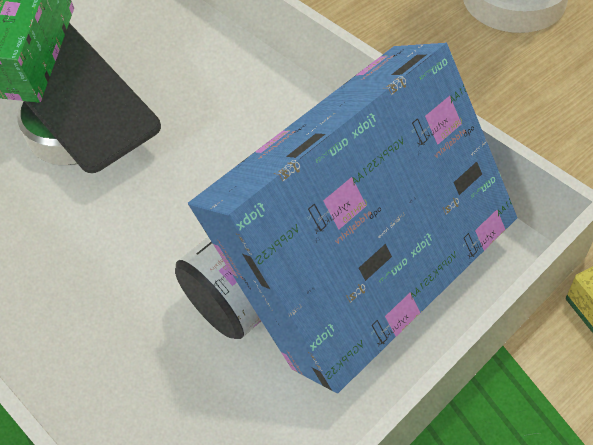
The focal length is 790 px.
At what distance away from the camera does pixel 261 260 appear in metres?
0.494

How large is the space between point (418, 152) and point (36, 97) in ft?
1.119

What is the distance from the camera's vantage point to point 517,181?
62.7 cm

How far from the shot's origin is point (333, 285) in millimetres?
527

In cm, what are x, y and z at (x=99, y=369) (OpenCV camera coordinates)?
(-14.7, 11.0, 60.1)

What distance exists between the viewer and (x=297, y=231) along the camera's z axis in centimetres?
50.6

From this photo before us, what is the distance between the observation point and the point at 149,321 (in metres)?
0.622

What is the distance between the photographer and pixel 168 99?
0.758 meters

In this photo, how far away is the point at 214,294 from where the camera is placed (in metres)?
0.554

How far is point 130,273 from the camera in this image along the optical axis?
2.127 feet

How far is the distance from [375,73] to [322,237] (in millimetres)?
133

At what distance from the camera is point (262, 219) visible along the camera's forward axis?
491 mm

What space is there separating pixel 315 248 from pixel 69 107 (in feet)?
0.976

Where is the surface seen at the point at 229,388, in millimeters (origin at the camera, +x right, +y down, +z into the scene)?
(-49, 122, 586)

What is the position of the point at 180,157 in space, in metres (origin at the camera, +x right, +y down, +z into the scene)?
(-0.103, -0.058, 0.716)
